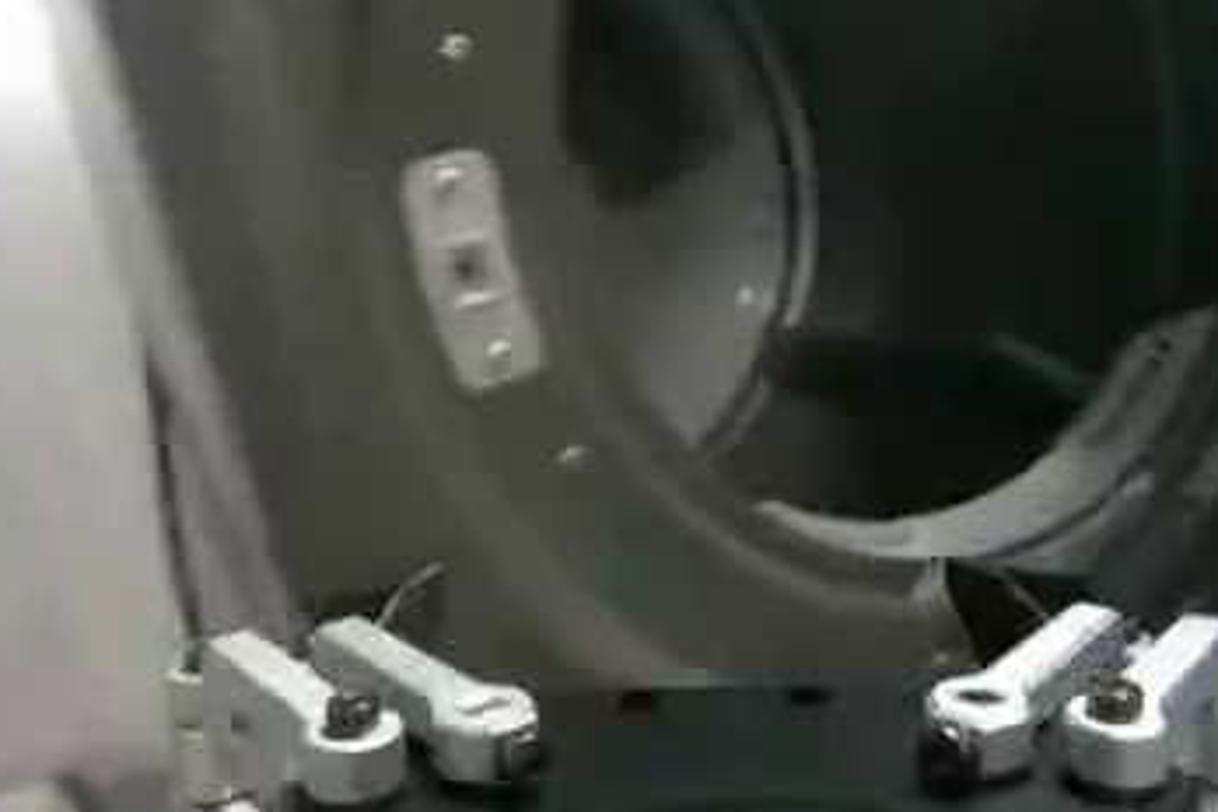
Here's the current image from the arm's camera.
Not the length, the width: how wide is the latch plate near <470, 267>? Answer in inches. Approximately 1.3 in
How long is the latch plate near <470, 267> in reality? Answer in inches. Approximately 3.3 in
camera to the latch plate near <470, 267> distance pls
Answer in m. Approximately 0.414 m
